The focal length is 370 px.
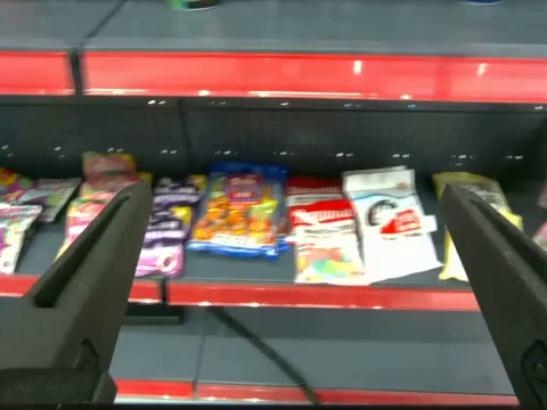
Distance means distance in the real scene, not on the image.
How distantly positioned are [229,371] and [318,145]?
0.592 meters

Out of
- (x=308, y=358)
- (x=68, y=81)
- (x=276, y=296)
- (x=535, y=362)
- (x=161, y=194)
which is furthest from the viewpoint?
(x=308, y=358)

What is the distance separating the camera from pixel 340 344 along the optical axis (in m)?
0.967

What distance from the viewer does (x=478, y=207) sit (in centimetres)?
11.5

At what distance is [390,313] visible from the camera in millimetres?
1022

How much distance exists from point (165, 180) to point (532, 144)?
0.772 meters

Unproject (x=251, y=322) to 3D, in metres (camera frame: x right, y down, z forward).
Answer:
(-0.061, 0.319, 0.997)

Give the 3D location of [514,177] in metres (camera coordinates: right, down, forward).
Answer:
(0.536, -0.062, 0.831)

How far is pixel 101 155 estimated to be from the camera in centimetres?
81.0

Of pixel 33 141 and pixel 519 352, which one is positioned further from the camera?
pixel 33 141

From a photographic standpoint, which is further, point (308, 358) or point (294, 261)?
point (308, 358)

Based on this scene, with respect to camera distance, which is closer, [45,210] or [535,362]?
[535,362]

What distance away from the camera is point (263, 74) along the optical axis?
0.354 meters

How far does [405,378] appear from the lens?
91.8cm

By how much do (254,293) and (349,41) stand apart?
430 millimetres

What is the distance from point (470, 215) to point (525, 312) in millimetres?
34

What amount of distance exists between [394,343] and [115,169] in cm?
81.4

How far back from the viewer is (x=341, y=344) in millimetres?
967

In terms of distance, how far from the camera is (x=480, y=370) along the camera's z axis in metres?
0.931

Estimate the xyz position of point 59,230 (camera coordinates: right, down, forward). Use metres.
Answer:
(-0.419, 0.051, 0.722)

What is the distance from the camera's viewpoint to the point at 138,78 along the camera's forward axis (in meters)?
0.358

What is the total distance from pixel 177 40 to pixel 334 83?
158mm

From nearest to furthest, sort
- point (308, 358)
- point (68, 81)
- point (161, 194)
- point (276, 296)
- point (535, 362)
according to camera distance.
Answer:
point (535, 362) < point (68, 81) < point (276, 296) < point (161, 194) < point (308, 358)
